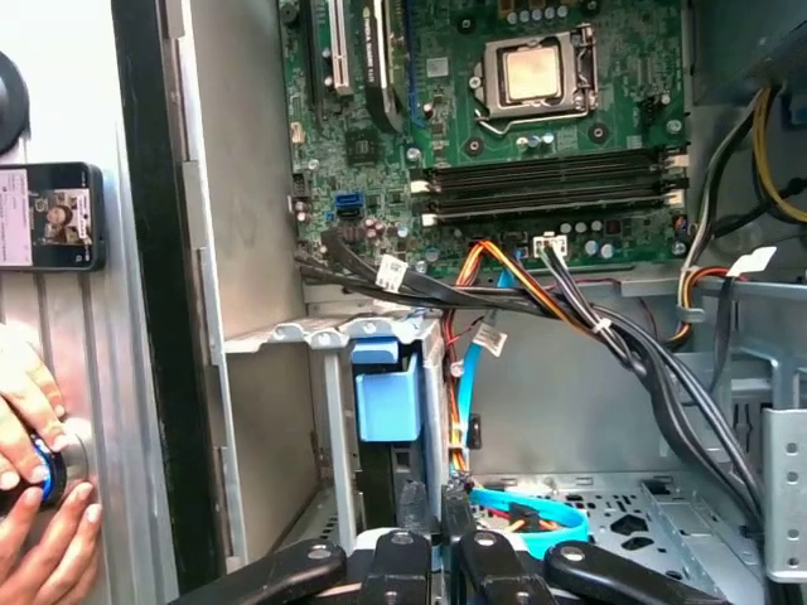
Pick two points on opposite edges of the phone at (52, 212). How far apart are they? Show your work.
Real size ≈ 7.9 cm
Opposite edges: (52, 164), (52, 270)
Size in the image = 270 − 164 = 106 px
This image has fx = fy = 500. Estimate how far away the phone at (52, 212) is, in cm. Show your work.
Distance from the camera = focal length × real size ÷ size in the image = 500 × 7.9 ÷ 106 = 37.3 cm
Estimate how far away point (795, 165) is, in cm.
29.5
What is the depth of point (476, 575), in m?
0.10
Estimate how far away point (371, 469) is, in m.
0.20
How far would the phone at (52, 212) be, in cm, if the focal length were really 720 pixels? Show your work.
Distance from the camera = focal length × real size ÷ size in the image = 720 × 7.9 ÷ 106 = 53.7 cm
